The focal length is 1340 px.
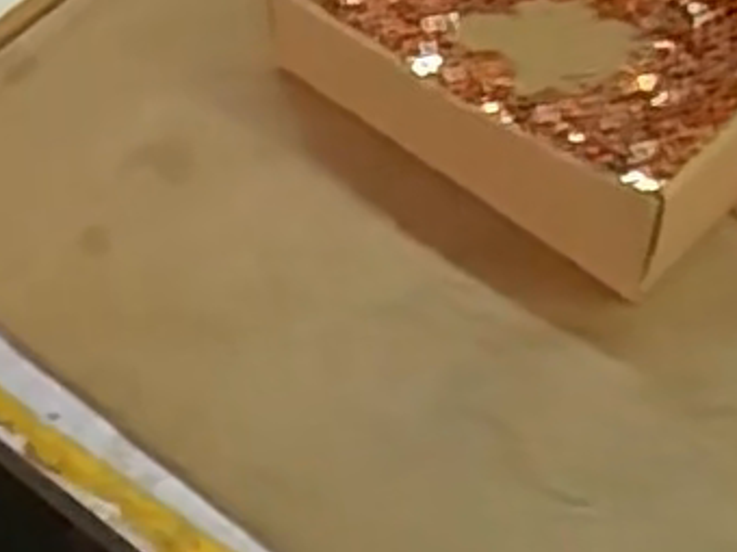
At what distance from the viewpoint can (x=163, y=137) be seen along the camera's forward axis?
0.621 m

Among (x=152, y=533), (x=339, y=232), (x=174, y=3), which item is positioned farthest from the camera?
(x=174, y=3)

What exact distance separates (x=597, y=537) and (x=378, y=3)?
10.59 inches

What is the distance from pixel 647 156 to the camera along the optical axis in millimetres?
566

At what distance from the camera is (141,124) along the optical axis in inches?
24.60

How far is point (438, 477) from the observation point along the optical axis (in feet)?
1.706

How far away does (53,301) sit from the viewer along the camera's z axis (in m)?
0.574

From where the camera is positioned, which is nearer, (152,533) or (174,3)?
(152,533)

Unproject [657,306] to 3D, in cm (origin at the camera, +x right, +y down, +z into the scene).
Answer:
(11.5, 1.1, 55.7)

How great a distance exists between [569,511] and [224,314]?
0.517ft

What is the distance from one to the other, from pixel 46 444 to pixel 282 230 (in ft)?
0.448

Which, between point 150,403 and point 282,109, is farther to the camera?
point 282,109

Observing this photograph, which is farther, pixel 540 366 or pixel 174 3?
pixel 174 3

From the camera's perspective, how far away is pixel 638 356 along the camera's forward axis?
21.46 inches

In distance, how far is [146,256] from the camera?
58.2cm

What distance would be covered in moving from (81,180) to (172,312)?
9.2 centimetres

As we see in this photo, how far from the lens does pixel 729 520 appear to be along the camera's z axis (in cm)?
50.3

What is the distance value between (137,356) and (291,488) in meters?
0.087

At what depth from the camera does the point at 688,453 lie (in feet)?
1.705

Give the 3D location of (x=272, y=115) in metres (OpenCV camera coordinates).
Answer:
(-0.046, -0.076, 0.625)

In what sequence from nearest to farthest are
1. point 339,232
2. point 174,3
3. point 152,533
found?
point 152,533 < point 339,232 < point 174,3

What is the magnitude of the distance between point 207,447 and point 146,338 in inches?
2.18

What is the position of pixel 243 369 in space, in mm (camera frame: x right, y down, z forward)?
(-51, 38, 544)
